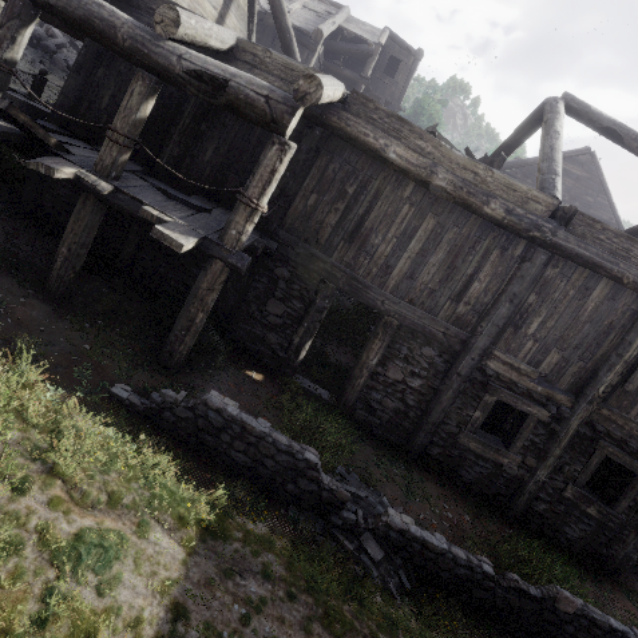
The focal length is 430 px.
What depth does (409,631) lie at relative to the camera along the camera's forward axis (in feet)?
17.1

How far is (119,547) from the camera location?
13.0 ft

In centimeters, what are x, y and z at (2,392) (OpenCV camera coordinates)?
(-363, 84, 455)

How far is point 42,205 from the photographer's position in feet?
28.7

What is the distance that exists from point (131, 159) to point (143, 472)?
21.4 feet

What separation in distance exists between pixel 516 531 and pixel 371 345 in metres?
4.88

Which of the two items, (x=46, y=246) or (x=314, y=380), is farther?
(x=314, y=380)

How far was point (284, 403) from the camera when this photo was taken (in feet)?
26.9

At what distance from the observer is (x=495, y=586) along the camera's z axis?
20.8ft

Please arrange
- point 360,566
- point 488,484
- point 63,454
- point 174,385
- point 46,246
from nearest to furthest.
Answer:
point 63,454 < point 360,566 < point 174,385 < point 46,246 < point 488,484

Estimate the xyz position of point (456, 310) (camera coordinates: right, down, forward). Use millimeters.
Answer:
(2684, -163, 8812)

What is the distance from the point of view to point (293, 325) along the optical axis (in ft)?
29.8

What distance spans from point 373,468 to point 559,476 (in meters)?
4.15

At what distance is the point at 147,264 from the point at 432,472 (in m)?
7.63

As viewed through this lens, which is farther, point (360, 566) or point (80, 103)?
point (80, 103)

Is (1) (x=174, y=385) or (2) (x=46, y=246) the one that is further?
(2) (x=46, y=246)

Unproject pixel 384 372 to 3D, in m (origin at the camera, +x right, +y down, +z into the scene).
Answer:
(1.33, 1.12, 9.15)

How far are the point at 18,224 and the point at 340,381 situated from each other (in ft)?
26.2

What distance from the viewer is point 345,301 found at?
52.6 ft

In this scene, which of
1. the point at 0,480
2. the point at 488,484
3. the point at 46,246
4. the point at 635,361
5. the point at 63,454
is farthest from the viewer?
the point at 488,484

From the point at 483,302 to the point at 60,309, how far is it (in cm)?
776

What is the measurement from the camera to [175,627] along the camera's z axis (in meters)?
3.70

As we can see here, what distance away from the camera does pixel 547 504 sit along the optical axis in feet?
31.5
